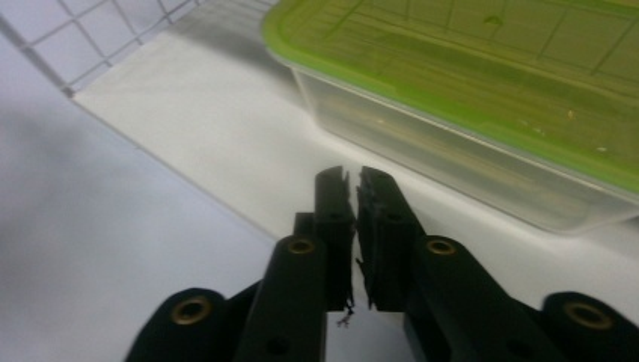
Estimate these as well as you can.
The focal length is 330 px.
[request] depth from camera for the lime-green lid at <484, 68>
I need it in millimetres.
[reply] 174
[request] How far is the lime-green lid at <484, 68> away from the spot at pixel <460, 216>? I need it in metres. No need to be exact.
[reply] 0.09
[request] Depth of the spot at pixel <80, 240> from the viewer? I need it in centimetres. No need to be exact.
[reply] 15
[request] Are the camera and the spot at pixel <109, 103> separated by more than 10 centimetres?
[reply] Yep.
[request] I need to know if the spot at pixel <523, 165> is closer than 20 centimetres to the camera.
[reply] Yep.
